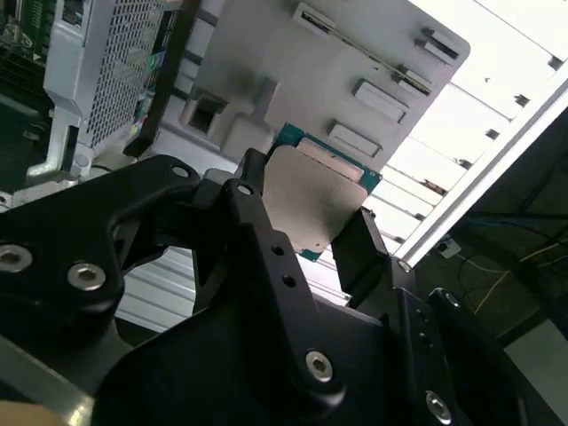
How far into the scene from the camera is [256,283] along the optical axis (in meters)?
0.078

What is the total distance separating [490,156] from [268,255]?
37.9cm

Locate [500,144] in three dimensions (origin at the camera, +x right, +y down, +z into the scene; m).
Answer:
(0.233, -0.070, 0.371)

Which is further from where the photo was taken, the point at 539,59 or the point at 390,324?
the point at 539,59

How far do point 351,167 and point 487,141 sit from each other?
304mm

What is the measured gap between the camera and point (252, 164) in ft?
0.445

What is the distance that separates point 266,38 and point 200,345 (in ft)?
1.045

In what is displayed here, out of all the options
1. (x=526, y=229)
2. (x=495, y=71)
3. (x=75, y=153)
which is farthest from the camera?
(x=526, y=229)

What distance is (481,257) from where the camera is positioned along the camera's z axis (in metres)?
1.447

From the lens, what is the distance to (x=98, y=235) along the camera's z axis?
0.236ft

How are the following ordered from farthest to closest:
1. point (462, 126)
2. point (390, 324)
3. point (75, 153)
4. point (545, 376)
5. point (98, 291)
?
1. point (545, 376)
2. point (462, 126)
3. point (75, 153)
4. point (390, 324)
5. point (98, 291)

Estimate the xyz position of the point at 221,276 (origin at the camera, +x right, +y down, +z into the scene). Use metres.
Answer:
(-0.017, 0.018, 0.095)

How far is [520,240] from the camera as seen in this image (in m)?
1.373

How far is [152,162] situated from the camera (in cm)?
10.4

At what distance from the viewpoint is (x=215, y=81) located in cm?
34.8

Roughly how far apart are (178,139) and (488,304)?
5.481 ft

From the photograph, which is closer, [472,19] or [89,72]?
[89,72]

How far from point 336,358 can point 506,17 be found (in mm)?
370

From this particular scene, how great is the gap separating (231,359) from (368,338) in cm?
3.8

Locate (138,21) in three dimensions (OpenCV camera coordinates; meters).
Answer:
(-0.098, -0.128, 0.236)

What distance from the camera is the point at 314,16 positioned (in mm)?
295

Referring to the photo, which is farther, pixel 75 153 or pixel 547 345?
pixel 547 345

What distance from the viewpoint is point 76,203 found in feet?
0.252
